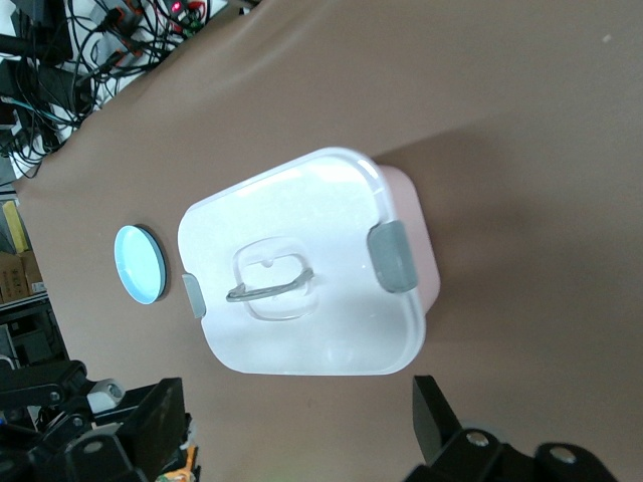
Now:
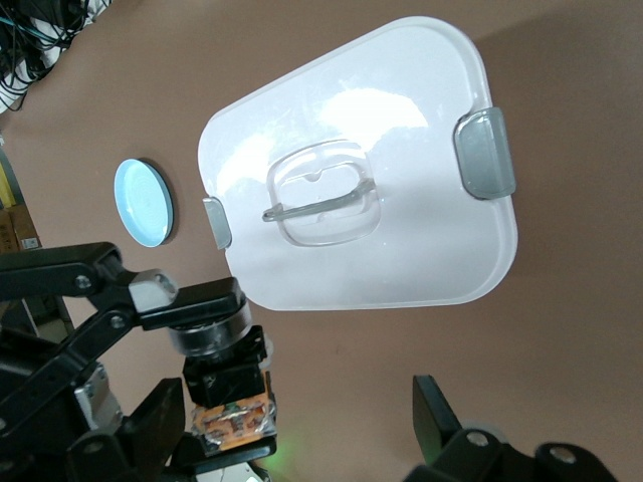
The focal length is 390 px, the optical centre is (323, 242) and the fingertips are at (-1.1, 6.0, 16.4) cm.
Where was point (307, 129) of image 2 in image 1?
[261, 225]
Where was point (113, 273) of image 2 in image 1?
[77, 386]
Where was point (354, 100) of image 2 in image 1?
[294, 207]
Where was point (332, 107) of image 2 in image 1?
[278, 211]
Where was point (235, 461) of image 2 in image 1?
out of view
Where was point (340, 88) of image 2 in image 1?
[283, 197]
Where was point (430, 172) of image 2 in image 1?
[353, 267]
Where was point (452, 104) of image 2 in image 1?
[365, 217]
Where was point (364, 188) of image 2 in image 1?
[304, 277]
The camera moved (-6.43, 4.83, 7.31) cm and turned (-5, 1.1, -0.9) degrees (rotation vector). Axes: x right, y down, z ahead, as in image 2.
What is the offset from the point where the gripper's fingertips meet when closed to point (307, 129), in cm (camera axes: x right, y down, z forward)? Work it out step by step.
In image 1: (261, 225)
Lens distortion: small
Without the rotation = (261, 225) rotated by (5, -1.1, 0.9) degrees = (253, 190)
Parallax in y = 190 − 129 = 61 px
Pixels from centre = 190 − 242 = -52 px
Depth = (focal length × move down − pixels from centre × move ahead) ÷ parallax = (390 × 4.83 − (-52) × 7.31) ÷ 61 = (1883.7 − (-380.12)) ÷ 61 = 2263.82 ÷ 61 = 37.1 cm
Right of the camera = (x − centre x) × depth ÷ focal length = (307 − 323) × 37.1 ÷ 390 = -1.5 cm
Down from the camera = (y − centre y) × depth ÷ focal length = (129 − 242) × 37.1 ÷ 390 = -10.7 cm
From the fingertips = (right, down, depth) − fingertips = (-1.5, -10.7, 37.1) − (-1.1, 6.0, 16.4) = (-0.4, -16.7, 20.7) cm
Between the fingers? no
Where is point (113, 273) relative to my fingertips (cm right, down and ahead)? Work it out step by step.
In image 1: (77, 386)
Lens distortion: small
Without the rotation = (77, 386) rotated by (5, -1.1, 0.9) degrees = (71, 346)
Parallax in y = 346 − 273 = 73 px
Pixels from centre = 346 − 242 = 104 px
Depth = (focal length × move down − pixels from centre × move ahead) ÷ parallax = (390 × 4.83 − 104 × 7.31) ÷ 73 = (1883.7 − 760.24) ÷ 73 = 1123.46 ÷ 73 = 15.4 cm
Right of the camera = (x − centre x) × depth ÷ focal length = (113 − 323) × 15.4 ÷ 390 = -8.3 cm
Down from the camera = (y − centre y) × depth ÷ focal length = (273 − 242) × 15.4 ÷ 390 = 1.2 cm
From the fingertips = (right, down, depth) − fingertips = (-8.3, 1.2, 15.4) − (-1.1, 6.0, 16.4) = (-7.2, -4.8, -1.0) cm
Between the fingers? no
